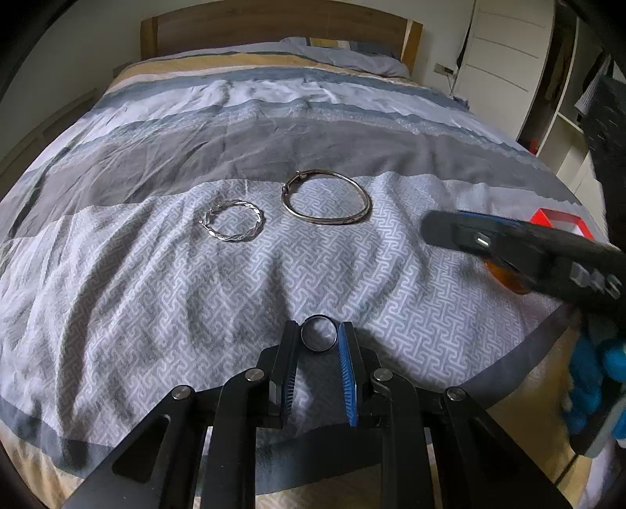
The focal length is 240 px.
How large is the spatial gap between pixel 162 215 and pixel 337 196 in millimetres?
133

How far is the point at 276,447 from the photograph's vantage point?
0.078 m

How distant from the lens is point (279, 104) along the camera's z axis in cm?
32.7

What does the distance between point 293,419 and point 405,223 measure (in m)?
0.148

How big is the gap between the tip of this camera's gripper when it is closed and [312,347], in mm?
23

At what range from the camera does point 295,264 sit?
135mm

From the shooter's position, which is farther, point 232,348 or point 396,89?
point 396,89

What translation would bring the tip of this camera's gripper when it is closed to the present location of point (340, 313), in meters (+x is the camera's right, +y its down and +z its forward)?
(0.012, -0.011, -0.011)

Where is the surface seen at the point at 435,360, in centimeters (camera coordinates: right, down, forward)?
(6.1, 4.8, 10.8)

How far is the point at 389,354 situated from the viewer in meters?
0.108

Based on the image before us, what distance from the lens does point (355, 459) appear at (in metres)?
0.077

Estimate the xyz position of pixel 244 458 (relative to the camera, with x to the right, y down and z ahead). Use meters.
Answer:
(-0.017, 0.044, 0.041)

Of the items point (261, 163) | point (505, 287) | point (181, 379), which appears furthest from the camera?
point (261, 163)

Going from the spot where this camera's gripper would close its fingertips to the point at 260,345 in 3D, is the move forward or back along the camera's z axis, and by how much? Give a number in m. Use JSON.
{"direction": "back", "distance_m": 0.026}

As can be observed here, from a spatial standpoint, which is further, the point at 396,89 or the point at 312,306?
the point at 396,89

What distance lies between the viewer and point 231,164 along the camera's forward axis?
19.3 centimetres

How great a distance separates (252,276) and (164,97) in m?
0.626

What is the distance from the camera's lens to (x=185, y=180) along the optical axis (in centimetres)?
17.4

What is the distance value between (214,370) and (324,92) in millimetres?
538

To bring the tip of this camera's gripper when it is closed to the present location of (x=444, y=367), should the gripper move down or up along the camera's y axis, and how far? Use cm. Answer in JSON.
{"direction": "down", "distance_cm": 1.8}

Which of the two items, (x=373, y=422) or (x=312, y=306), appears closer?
(x=373, y=422)

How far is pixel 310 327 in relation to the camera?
11.3cm

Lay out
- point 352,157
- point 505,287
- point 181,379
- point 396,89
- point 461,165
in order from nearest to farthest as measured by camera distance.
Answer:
1. point 181,379
2. point 505,287
3. point 352,157
4. point 461,165
5. point 396,89

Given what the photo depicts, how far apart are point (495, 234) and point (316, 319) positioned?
0.302 ft

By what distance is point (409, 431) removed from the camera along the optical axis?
0.048 meters

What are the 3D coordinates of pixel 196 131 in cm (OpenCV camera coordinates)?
(-15.3, -17.1, 24.2)

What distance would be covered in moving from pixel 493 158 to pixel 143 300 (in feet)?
1.798
